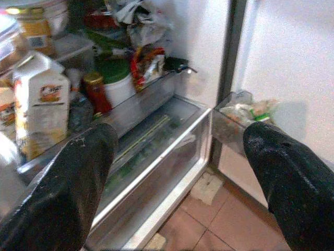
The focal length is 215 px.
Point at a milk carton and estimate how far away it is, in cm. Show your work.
Location: (38, 110)
Endpoints: (40, 53), (45, 150)
Span in the image = √((45 − 40)² + (150 − 53)²) = 97 px
Physical span ≈ 18.4 cm
Distance = focal length × physical span ÷ span in the image = 215 × 18.4 ÷ 97 = 40.8 cm
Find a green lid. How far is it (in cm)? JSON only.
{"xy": [115, 70], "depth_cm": 50.5}
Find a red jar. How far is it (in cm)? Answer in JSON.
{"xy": [96, 94], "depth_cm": 47.4}
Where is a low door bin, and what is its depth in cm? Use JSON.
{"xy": [240, 112], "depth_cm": 48.9}
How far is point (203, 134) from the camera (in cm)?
73.8
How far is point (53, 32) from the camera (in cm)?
49.4
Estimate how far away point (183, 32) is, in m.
0.56
